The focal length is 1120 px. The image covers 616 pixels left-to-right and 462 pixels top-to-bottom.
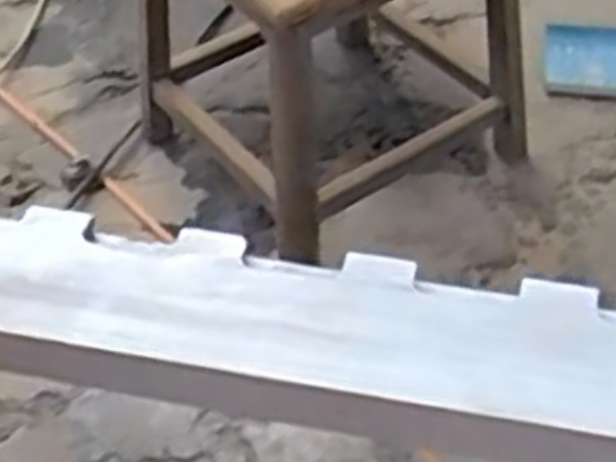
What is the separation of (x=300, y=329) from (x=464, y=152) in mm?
480

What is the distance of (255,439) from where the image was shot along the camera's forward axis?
939mm

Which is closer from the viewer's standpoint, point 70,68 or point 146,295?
point 146,295

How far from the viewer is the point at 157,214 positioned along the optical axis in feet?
3.713

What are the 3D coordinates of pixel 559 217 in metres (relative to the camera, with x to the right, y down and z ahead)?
(0.243, -0.014, 1.093)

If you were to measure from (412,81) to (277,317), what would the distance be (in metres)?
0.558

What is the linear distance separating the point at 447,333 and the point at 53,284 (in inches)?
10.96

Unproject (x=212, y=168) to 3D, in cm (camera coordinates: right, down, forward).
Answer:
(-9.9, -6.6, 116.9)

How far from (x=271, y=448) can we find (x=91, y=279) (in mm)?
232

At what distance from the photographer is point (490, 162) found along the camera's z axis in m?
1.157

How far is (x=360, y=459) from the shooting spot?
91.9 centimetres

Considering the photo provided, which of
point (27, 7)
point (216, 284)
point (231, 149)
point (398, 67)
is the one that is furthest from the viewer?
point (27, 7)

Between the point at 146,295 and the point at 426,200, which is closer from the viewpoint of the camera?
the point at 146,295

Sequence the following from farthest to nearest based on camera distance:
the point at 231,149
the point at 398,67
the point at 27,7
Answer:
the point at 27,7 → the point at 398,67 → the point at 231,149

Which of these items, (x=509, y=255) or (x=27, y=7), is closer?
(x=509, y=255)

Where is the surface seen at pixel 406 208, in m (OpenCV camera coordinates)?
(0.099, -0.024, 1.135)

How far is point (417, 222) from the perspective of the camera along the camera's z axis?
1123 millimetres

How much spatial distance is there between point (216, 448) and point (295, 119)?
279mm

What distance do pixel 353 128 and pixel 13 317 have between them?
543mm

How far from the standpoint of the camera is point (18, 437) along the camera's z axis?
95.5 cm

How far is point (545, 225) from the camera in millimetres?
1093

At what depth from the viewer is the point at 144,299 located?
0.785 metres

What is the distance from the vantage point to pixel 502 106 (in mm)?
1119
